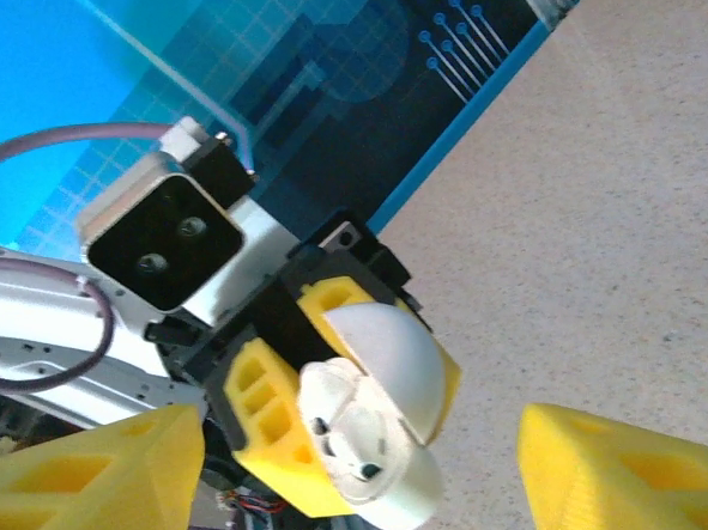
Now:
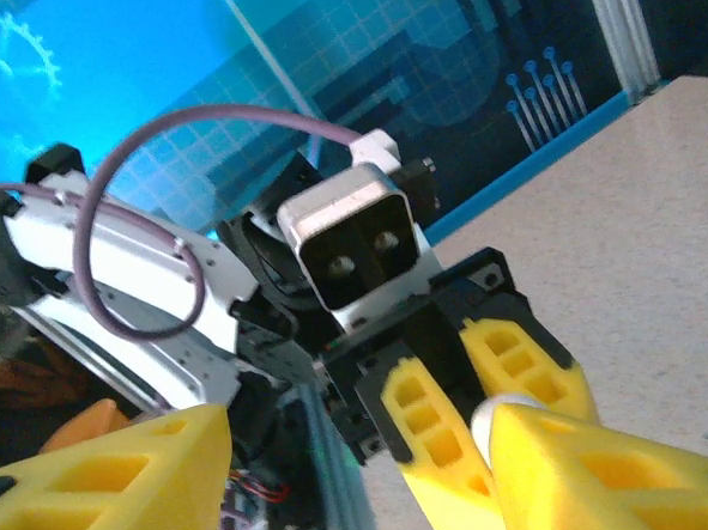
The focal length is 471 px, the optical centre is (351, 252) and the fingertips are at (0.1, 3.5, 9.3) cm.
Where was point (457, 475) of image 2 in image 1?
[285, 449]
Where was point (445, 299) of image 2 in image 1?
[287, 271]
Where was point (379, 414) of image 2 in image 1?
[221, 404]
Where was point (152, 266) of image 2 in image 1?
[59, 310]
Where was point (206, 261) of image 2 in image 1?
[115, 292]
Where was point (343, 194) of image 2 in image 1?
[126, 189]
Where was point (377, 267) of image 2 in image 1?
[195, 255]
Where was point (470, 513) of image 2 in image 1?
[303, 486]
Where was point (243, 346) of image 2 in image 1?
[173, 367]
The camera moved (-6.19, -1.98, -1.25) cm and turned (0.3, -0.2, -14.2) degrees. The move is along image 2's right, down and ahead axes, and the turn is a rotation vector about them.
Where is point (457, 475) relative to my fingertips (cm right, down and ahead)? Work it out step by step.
In image 1: (285, 449)
Lens distortion: small
Without the rotation = (285, 449) rotated by (-0.3, 0.2, 14.2) degrees = (240, 430)
Disparity in x = 240 − 457 = -217 px
Pixels from centre = 240 − 351 = -111 px
Depth = (focal length × move right − pixels from centre × move ahead) / disparity = (471 × (-6.19) − (-111) × (-1.25)) / (-217) = (-2915.49 − 138.75) / (-217) = -3054.24 / (-217) = 14.1 cm
Right of the camera = (x − centre x) × depth / focal length = (457 − 351) × 14.1 / 471 = 3.2 cm
Down from the camera = (y − centre y) × depth / focal length = (475 − 252) × 14.1 / 471 = 6.7 cm
From the fingertips = (right, down, depth) − fingertips = (3.2, 6.7, 14.1) − (0.1, 3.5, 9.3) = (3.1, 3.2, 4.8) cm
Between the fingers? no
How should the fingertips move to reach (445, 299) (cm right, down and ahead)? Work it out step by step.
In image 1: (287, 271)
Lens distortion: small
Without the rotation = (287, 271) rotated by (-0.3, 0.2, 14.2) degrees = (286, 257)
Disparity in x = 286 − 445 = -159 px
Pixels from centre = 286 − 351 = -65 px
Depth = (focal length × move right − pixels from centre × move ahead) / disparity = (471 × (-6.19) − (-65) × (-1.25)) / (-159) = (-2915.49 − 81.25) / (-159) = -2996.74 / (-159) = 18.8 cm
Right of the camera = (x − centre x) × depth / focal length = (445 − 351) × 18.8 / 471 = 3.8 cm
Down from the camera = (y − centre y) × depth / focal length = (299 − 252) × 18.8 / 471 = 1.9 cm
From the fingertips = (right, down, depth) − fingertips = (3.8, 1.9, 18.8) − (0.1, 3.5, 9.3) = (3.7, -1.6, 9.5) cm
Between the fingers? no
